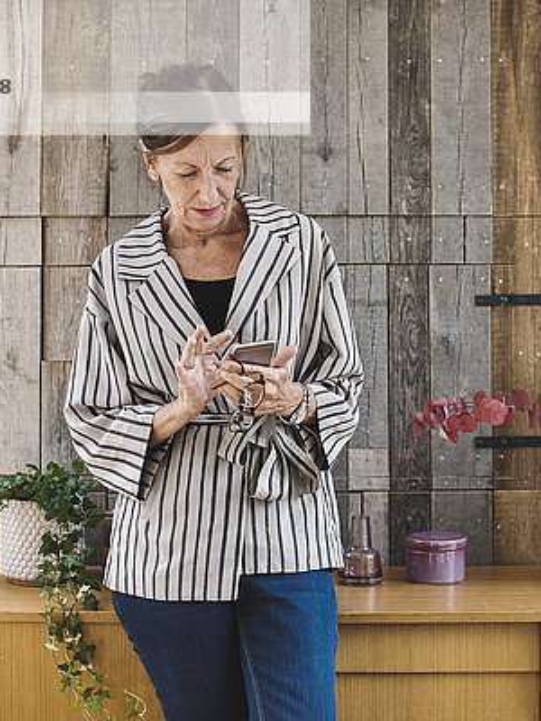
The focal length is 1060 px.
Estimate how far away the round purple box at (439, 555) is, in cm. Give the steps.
Edge pixels: (404, 558), (465, 558)
Actual size ≈ 14.5 cm
Apparent size = 465 − 404 = 61 px
Depth = focal length × actual size / apparent size = 1060 × 14.5 / 61 = 252.0 cm
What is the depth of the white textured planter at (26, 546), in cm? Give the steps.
Edge pixels: (27, 500), (27, 585)
Actual size ≈ 19.5 cm
Apparent size = 585 − 500 = 85 px
Depth = focal length × actual size / apparent size = 1060 × 19.5 / 85 = 243.2 cm
